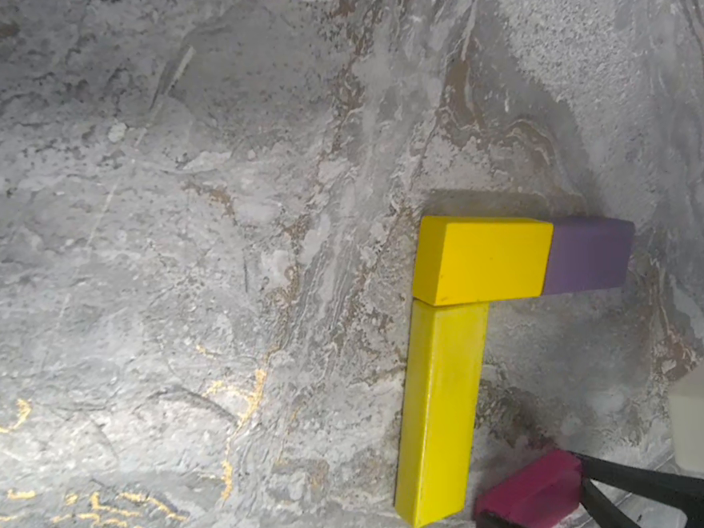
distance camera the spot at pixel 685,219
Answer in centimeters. roughly 31.4 cm
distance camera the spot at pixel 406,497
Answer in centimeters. roughly 22.4 cm
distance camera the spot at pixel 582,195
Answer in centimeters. roughly 25.8 cm
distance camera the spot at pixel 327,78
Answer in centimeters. roughly 17.2 cm
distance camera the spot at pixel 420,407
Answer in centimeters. roughly 21.3 cm
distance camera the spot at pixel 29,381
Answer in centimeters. roughly 14.1 cm
